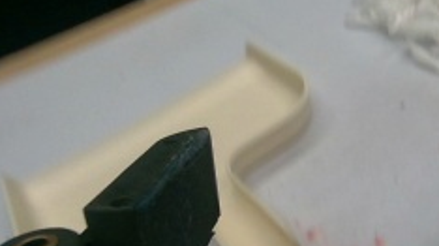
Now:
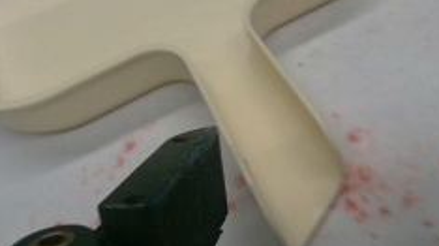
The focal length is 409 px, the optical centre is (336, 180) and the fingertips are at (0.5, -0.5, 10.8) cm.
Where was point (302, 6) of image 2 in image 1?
[267, 154]
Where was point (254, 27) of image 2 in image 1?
[234, 172]
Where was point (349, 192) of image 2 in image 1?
out of view
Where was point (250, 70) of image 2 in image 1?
[234, 202]
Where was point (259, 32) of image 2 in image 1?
[238, 176]
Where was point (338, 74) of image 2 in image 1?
[295, 194]
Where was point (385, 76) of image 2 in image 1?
[328, 191]
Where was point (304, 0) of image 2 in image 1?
[267, 150]
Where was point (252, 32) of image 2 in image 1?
[234, 178]
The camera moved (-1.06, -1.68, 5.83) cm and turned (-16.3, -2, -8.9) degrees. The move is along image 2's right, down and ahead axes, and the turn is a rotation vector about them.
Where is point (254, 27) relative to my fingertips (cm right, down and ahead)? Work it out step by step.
Same point in image 1: (234, 172)
Lens distortion: small
With the camera's turn undone = (234, 172) rotated by (16.3, 2, 8.9) degrees = (256, 37)
Disparity in y = 37 - 27 = 10 px
Pixels from centre = 37 - 180 = -143 px
Depth = (focal length * move down - pixels from centre * move ahead) / disparity = (409 * (-1.68) - (-143) * 5.83) / 10 = (-687.12 - (-833.69)) / 10 = 146.57 / 10 = 14.7 cm
Right of the camera = (x - centre x) * depth / focal length = (254 - 336) * 14.7 / 409 = -2.9 cm
Down from the camera = (y - centre y) * depth / focal length = (27 - 180) * 14.7 / 409 = -5.5 cm
From the fingertips = (right, down, depth) - fingertips = (-2.9, -5.5, 14.7) - (0.5, -0.5, 10.8) = (-3.4, -5.0, 3.9) cm
Between the fingers? no
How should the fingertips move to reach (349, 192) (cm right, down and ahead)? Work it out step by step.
Same point in image 1: out of view, so can't triangulate
Depth by eye ≈ 12.9 cm
Right of the camera = (x - centre x) * depth / focal length = (349 - 336) * 12.9 / 409 = 0.4 cm
Down from the camera = (y - centre y) * depth / focal length = (192 - 180) * 12.9 / 409 = 0.4 cm
From the fingertips = (right, down, depth) - fingertips = (0.4, 0.4, 12.9) - (0.5, -0.5, 10.8) = (-0.1, 0.9, 2.1) cm
Between the fingers? no
